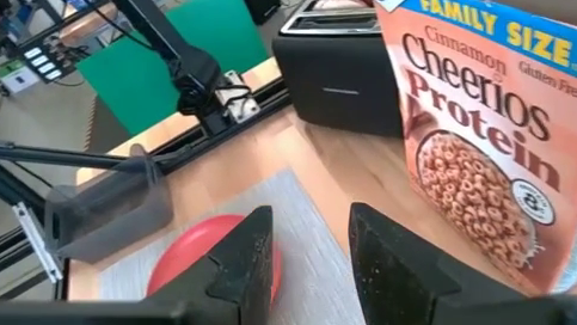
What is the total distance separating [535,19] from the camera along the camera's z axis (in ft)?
0.690

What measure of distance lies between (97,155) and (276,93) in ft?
1.169

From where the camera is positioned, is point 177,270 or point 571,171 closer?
point 571,171

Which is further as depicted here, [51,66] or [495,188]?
[51,66]

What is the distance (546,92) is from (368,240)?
8.14 inches

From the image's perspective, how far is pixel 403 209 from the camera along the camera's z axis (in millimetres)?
511

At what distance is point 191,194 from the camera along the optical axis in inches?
26.82

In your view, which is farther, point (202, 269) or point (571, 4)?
point (571, 4)

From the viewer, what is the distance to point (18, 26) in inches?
77.78

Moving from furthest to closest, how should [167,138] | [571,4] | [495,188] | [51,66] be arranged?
[51,66]
[167,138]
[495,188]
[571,4]

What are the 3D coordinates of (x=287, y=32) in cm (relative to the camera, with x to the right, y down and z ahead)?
(-0.2, -18.8, 56.2)

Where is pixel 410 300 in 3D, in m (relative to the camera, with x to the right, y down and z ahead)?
(0.021, 0.024, 0.069)

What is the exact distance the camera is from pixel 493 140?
0.319 meters

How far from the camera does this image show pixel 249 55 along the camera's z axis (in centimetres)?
203.1

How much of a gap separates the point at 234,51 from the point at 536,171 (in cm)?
184.9

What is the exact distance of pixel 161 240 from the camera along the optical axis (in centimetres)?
63.0

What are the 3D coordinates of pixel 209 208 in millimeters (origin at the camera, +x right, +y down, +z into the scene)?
(-131, 76, 639)

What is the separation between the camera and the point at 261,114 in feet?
2.447

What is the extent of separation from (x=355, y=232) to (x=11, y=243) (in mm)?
906

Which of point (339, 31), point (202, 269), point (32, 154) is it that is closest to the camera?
point (202, 269)

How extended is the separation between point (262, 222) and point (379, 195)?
0.470 metres

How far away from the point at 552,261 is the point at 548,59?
197mm

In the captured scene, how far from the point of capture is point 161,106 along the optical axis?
2.022 meters
